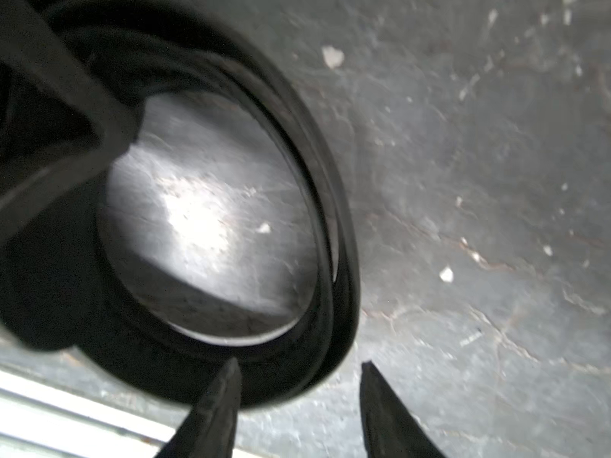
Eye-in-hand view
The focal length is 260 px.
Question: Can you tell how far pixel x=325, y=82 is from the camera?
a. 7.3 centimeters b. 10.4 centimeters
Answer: b.

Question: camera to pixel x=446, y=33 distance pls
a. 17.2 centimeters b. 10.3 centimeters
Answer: b.

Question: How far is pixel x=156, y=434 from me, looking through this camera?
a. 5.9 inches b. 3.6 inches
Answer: a.

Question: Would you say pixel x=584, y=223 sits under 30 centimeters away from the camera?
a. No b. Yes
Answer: b.

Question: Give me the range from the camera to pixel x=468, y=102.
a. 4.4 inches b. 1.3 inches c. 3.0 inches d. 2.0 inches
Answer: a.

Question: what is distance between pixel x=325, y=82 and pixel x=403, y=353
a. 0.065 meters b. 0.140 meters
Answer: b.

